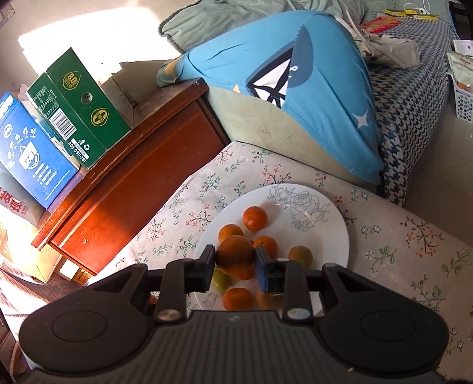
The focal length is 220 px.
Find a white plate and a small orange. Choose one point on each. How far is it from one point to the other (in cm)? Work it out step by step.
White plate: at (303, 216), depth ≈ 26.6 cm
Small orange: at (255, 216), depth ≈ 27.6 cm
Gap in the image plane ≈ 6.0 cm
Depth gap = 27.6 - 26.6 = 1.0 cm
Total distance = √(gap in the image plane² + depth gap²) = √(6.0² + 1.0²) = 6.1 cm
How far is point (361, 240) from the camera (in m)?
0.211
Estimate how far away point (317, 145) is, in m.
0.260
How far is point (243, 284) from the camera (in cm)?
24.8
